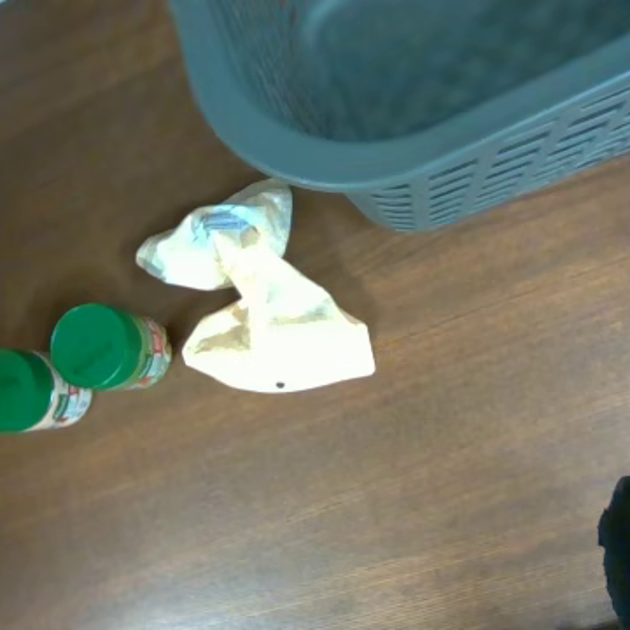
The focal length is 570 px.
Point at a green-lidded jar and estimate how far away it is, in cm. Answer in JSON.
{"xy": [111, 350], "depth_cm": 43.0}
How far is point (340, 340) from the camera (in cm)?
45.2
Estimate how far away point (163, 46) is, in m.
0.552
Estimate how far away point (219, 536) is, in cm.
48.0
